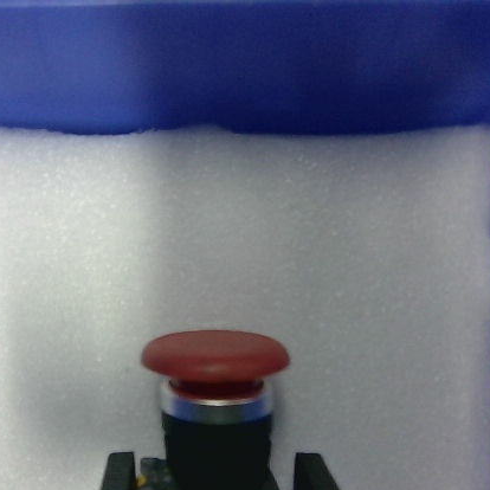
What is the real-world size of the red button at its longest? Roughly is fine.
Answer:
About 0.04 m
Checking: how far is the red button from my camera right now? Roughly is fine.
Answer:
About 0.14 m
